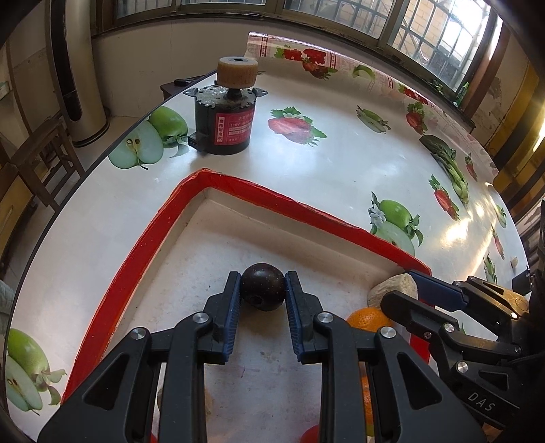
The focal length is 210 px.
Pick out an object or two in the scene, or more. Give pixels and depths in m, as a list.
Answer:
- dark fruit (262, 287): 0.110 m
- red tray (143, 239): 0.106 m

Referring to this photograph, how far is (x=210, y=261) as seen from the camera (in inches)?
5.36

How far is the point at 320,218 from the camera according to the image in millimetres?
139

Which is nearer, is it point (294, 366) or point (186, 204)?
point (294, 366)

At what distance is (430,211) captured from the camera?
0.700 feet

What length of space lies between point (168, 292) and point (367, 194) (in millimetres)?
204

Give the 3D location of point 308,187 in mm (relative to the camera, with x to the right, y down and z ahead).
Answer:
(44, -34, 191)

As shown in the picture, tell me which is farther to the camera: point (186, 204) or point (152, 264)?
point (186, 204)

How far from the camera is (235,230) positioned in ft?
0.50

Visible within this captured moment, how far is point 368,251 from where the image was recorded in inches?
5.72

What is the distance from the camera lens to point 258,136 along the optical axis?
221 mm

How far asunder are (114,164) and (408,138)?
18.88 inches

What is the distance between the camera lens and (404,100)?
1.114 feet

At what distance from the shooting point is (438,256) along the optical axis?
0.18 m

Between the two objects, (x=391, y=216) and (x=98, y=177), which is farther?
(x=391, y=216)

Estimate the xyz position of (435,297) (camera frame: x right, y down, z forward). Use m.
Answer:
(0.125, 0.053, 0.106)

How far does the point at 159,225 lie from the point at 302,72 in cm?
41.2

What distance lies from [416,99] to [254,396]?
51.5 cm
